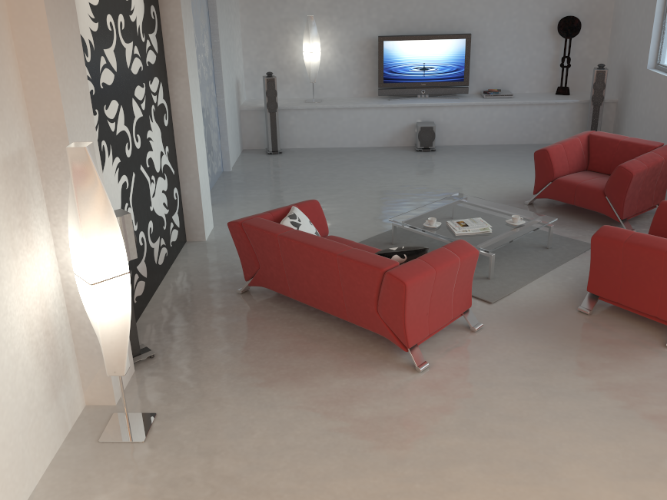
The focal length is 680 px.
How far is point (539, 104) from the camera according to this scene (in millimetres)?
9970

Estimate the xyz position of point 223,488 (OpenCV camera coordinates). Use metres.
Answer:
(-0.59, 1.29, 3.68)

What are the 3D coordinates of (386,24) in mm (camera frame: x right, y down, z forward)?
(798, -3367, 10178)

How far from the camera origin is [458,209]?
22.3 ft

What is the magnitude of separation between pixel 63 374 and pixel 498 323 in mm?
3124

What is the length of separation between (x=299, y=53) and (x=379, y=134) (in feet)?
5.79

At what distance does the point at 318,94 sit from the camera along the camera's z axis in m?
10.6

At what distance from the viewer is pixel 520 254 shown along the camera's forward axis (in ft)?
21.1

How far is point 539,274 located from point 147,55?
12.7 feet

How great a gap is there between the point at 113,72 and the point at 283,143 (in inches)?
215

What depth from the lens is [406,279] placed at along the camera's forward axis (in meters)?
4.40

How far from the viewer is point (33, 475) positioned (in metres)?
3.70

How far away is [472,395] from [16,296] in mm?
2778

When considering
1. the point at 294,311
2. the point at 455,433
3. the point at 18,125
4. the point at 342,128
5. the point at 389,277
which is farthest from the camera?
the point at 342,128

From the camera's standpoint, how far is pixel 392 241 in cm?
672

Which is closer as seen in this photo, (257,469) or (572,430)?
(257,469)

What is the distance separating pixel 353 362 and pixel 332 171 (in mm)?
4723

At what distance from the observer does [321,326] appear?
528cm

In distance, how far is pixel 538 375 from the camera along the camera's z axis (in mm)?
4593

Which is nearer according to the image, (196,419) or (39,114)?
(39,114)

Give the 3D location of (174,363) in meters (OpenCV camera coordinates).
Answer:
(-1.14, 0.81, 4.84)

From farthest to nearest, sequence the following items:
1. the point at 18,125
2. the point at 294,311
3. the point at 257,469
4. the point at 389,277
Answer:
the point at 294,311
the point at 389,277
the point at 257,469
the point at 18,125

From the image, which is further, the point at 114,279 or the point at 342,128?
the point at 342,128
